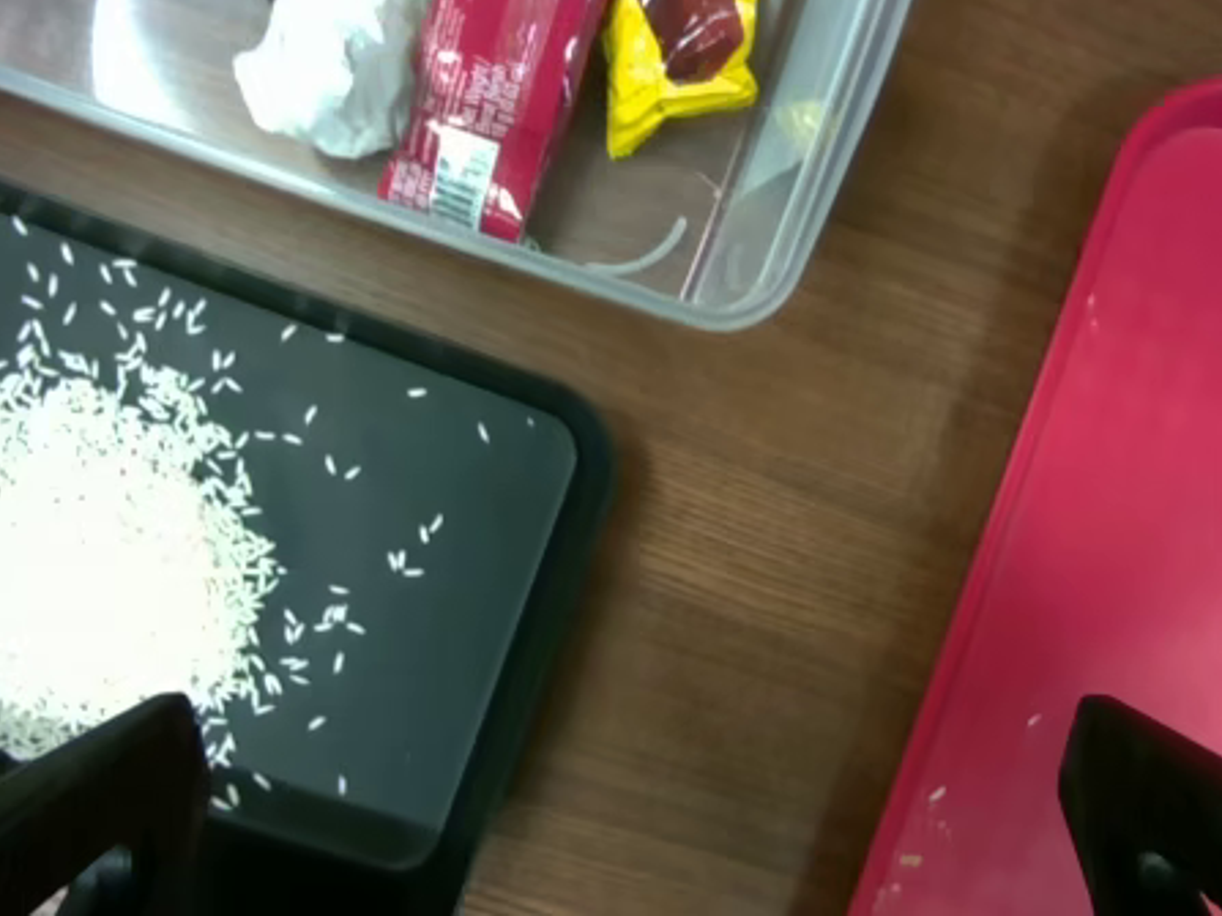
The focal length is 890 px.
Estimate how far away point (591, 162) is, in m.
0.30
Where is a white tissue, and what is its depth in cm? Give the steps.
Position in the image: (326, 77)
Opposite edges: (272, 19), (411, 49)
Apparent span = sqrt((411 - 272)**2 + (49 - 19)**2) = 142 px
Actual span ~ 3.8 cm
Depth = focal length * actual span / apparent span = 890 * 3.8 / 142 = 23.8 cm
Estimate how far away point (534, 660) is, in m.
0.30
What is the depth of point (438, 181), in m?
0.27
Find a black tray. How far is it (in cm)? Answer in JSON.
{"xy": [370, 849], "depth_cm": 29.6}
